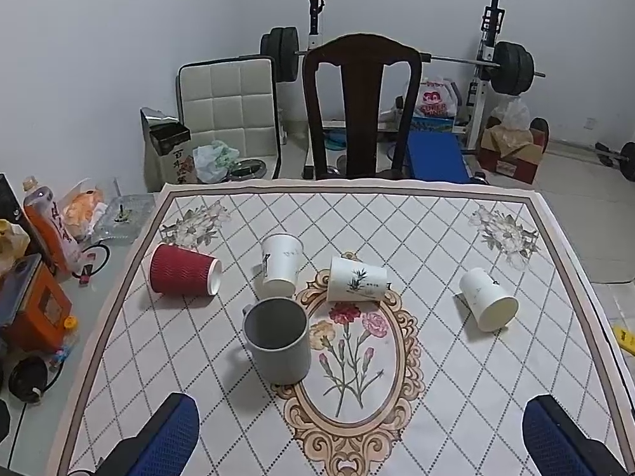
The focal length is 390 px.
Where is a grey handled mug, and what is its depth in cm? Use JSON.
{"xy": [275, 325], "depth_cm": 51.2}
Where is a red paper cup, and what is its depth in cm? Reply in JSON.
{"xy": [180, 270], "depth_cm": 57.4}
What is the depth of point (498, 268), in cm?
69.0
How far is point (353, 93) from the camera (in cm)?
125.8
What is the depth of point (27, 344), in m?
0.489
